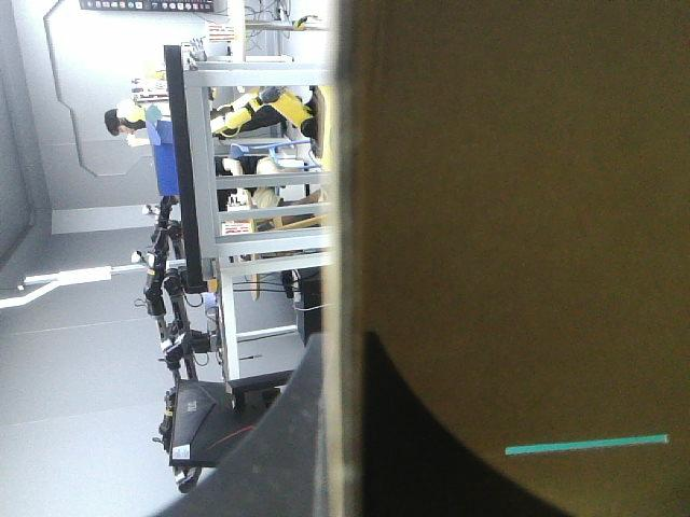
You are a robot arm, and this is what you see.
The estimated depth of pixel x=86, y=235 from the camera is 16 feet.
The estimated depth of pixel x=74, y=73 from the camera is 16 feet.
The estimated depth of pixel x=94, y=17 from the camera is 16 feet.
The estimated depth of pixel x=298, y=295 from the camera is 8 feet.
The estimated depth of pixel x=83, y=158 from the camera is 16 feet.
The estimated depth of pixel x=205, y=431 from the camera is 5 feet.
The depth of pixel x=280, y=264 is 7 feet.
